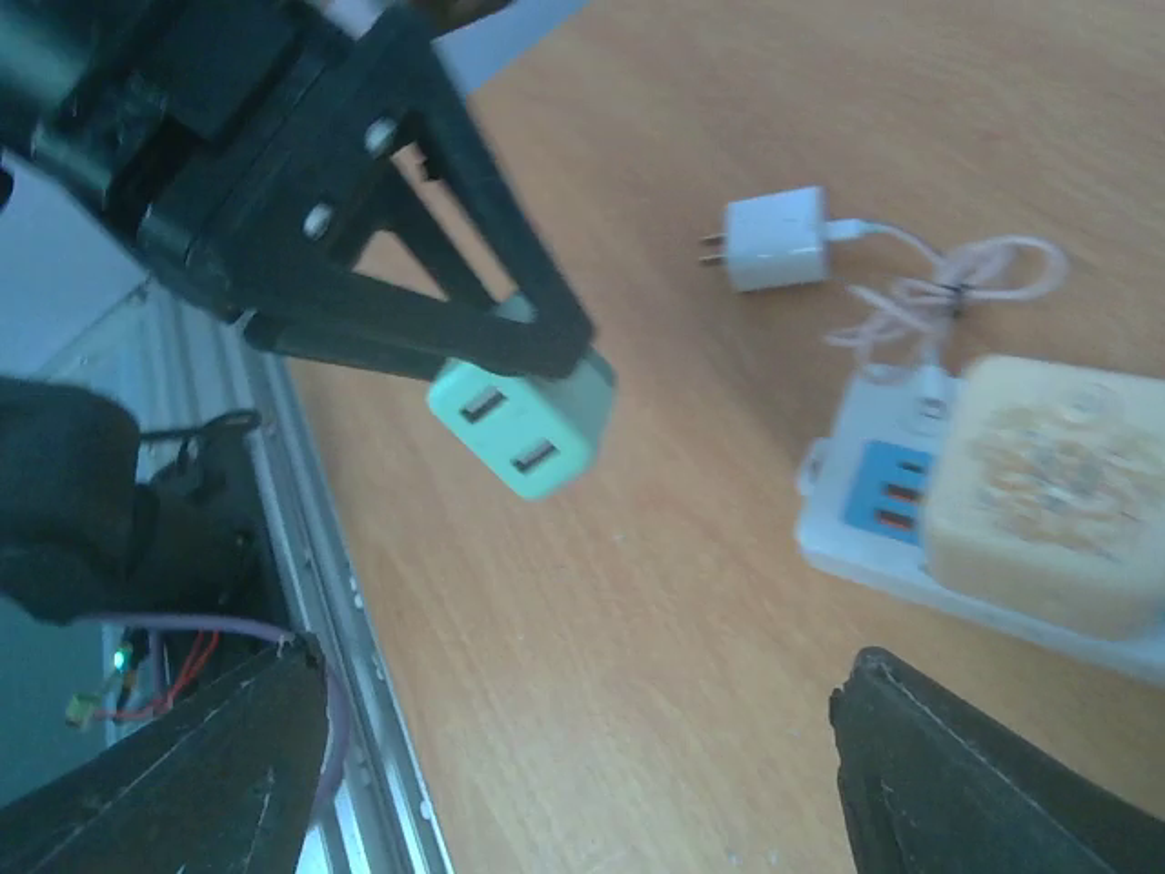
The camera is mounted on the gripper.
> In image coordinates where y increases downward, which object has the bigger y value: the white charger near (780, 241) or the plug near (528, 423)? Answer in JSON.
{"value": "the plug"}
> In standard image coordinates, where y grows downward, which of the plug near (528, 423) or the white charger near (780, 241) has the larger y value? Answer in JSON.
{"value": "the plug"}
> If this photo were flipped vertically, top to bottom, would the white charger near (780, 241) be on the right or left side of the plug near (528, 423)? Answer in JSON.
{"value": "right"}
> Suppose the white charger near (780, 241) is to be moved into the plug near (528, 423)'s column of the photo. Is the needed shift toward the left? Answer in JSON.
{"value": "yes"}
> If the camera may only move in a straight line, which of the plug near (528, 423) or the white charger near (780, 241) is the longer trip to bump? Answer in JSON.
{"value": "the white charger"}
